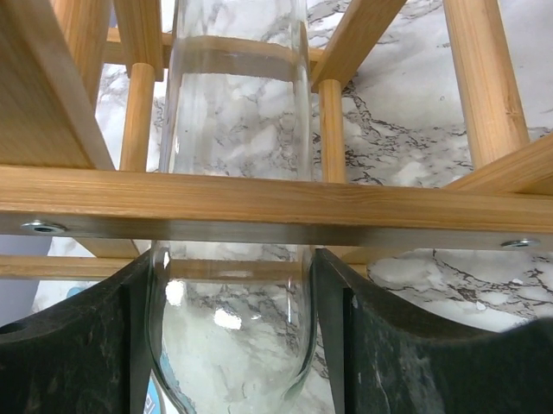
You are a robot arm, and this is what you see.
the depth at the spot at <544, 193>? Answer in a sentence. That's 0.083 m.
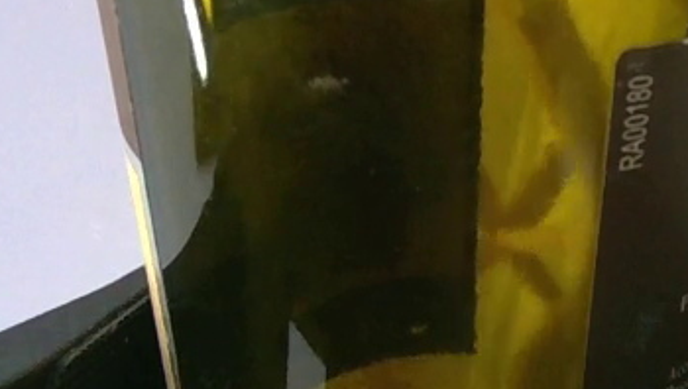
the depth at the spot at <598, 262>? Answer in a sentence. That's 0.070 m.
